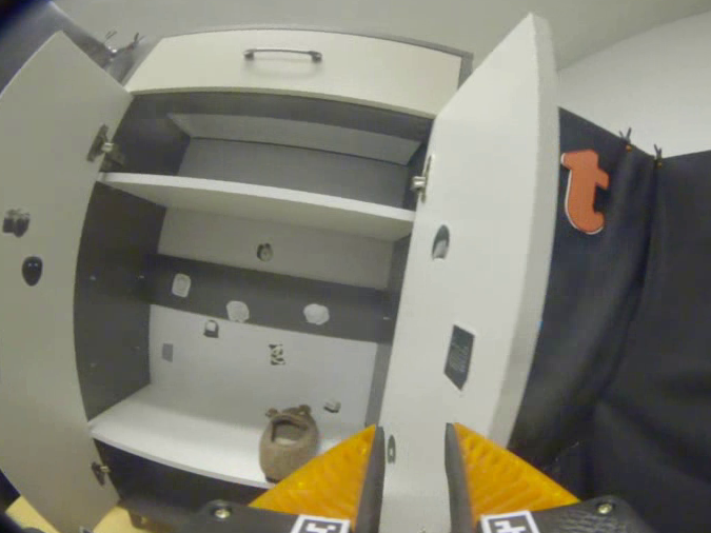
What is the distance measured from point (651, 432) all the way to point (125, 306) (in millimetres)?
1279

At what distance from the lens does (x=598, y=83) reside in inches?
53.32

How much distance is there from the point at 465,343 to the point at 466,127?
0.221 meters

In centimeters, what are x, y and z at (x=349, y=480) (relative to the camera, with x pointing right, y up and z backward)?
(-0.5, -8.0, -9.2)

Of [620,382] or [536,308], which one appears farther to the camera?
[620,382]

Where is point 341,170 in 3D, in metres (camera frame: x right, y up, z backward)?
(-0.033, 0.229, -0.688)

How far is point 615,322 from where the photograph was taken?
73.1cm

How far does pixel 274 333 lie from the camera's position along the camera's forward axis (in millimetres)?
671

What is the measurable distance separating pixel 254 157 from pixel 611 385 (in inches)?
45.63

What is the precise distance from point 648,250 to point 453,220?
35.96 inches

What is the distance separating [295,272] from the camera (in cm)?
68.2

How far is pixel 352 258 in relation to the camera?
2.268 feet

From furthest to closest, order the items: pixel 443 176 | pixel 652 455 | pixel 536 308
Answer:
pixel 652 455
pixel 443 176
pixel 536 308

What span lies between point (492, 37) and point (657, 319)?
203.0 cm

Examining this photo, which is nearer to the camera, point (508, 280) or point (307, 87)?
point (508, 280)

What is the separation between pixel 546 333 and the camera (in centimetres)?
73.6

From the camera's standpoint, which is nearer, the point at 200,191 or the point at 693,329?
the point at 200,191

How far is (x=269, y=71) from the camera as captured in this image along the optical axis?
0.399 meters

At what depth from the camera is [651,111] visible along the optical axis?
96.7cm

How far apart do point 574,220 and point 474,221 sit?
69.9 centimetres

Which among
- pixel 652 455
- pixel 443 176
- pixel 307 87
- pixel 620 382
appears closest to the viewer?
pixel 443 176

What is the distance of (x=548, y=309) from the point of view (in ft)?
2.403

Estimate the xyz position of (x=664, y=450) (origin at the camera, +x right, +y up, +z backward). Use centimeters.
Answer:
(76.6, -53.3, -46.5)
